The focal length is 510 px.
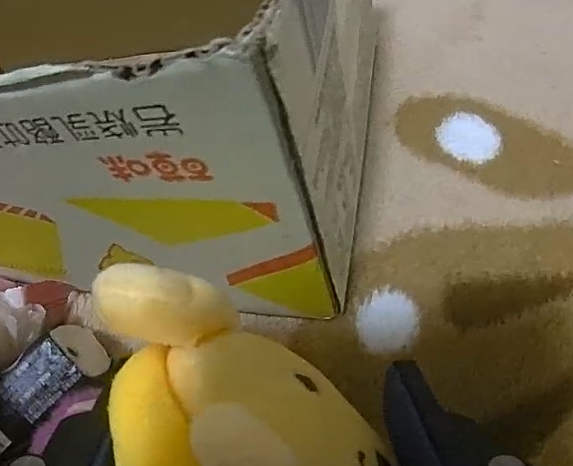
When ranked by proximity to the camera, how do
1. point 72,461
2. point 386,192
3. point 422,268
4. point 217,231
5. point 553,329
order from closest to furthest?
point 72,461, point 217,231, point 553,329, point 422,268, point 386,192

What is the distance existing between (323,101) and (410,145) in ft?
0.31

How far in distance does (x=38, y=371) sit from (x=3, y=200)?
0.164 feet

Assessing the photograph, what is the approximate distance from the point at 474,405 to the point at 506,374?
0.046 ft

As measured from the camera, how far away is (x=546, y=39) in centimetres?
22.2

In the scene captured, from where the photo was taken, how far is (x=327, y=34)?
0.375 ft

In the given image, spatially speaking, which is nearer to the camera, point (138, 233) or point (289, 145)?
point (289, 145)

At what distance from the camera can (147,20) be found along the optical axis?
0.24 metres

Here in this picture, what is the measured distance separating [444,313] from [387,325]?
19mm

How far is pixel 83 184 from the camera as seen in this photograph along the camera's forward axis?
0.372ft

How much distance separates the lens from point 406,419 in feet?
0.30

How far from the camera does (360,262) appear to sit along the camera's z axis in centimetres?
17.2

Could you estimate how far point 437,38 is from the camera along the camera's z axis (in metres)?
0.24

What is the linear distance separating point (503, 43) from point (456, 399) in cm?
17.7

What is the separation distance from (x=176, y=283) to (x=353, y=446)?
0.04 meters

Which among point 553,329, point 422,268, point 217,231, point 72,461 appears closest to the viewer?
point 72,461

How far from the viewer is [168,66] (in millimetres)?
77

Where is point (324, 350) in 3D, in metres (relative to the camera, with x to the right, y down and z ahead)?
(0.012, 0.037, 0.158)

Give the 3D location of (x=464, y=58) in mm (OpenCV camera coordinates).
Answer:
(86, -83, 223)

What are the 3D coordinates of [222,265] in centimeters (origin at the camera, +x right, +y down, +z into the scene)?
(-1.8, 0.9, 14.0)

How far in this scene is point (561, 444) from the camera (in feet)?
0.41

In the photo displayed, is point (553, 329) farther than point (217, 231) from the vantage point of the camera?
Yes
